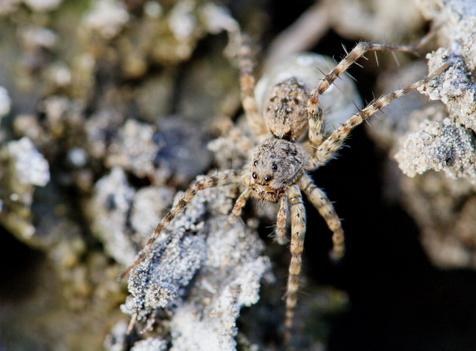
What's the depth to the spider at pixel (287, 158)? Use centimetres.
3
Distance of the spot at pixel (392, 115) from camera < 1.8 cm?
no
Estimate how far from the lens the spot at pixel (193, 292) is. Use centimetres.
3
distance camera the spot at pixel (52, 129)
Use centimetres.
4
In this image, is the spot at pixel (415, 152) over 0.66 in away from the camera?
yes
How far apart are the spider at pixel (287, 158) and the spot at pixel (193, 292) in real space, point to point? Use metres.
0.01
